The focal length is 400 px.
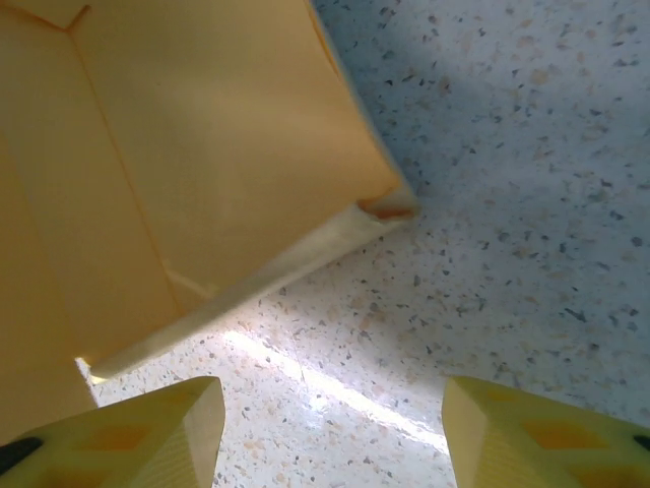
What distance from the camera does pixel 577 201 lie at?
0.332 feet

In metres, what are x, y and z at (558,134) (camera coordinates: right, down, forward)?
(0.060, -0.029, 0.102)

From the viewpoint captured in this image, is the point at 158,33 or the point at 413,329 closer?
the point at 413,329

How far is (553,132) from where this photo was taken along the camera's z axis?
0.10 meters

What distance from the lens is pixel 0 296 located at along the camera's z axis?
0.12m

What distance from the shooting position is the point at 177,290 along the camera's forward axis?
0.534 feet

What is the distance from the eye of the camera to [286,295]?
13.8cm

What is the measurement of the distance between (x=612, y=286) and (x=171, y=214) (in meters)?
0.15

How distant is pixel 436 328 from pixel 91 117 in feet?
0.53

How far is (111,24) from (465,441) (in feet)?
0.65

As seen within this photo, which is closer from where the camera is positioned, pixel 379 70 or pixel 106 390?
pixel 379 70

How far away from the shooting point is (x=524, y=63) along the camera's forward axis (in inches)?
4.13

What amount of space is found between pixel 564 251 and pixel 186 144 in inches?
5.24

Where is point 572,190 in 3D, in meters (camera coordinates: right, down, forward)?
(0.063, -0.015, 0.102)

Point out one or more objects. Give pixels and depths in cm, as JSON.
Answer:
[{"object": "paper box", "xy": [203, 132], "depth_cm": 14.9}]

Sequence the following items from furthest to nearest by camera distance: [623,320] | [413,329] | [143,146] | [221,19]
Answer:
[143,146], [221,19], [413,329], [623,320]

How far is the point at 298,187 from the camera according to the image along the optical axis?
0.13 metres

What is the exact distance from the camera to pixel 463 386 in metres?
0.08
